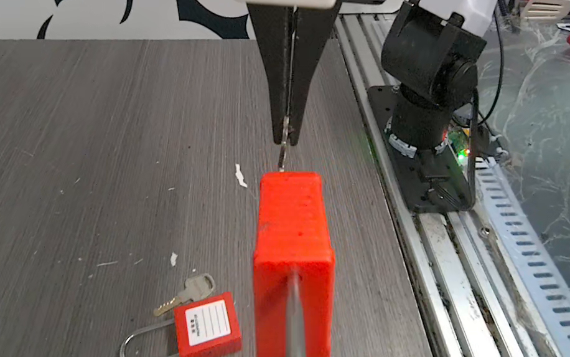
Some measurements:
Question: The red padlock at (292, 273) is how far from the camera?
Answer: I'd say 10.1 centimeters.

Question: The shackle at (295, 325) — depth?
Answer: Looks like 9.4 centimeters.

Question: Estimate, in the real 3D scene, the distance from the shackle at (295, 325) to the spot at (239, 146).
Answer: Estimated: 39.8 centimeters.

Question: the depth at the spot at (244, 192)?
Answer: It's 43.6 centimeters away.

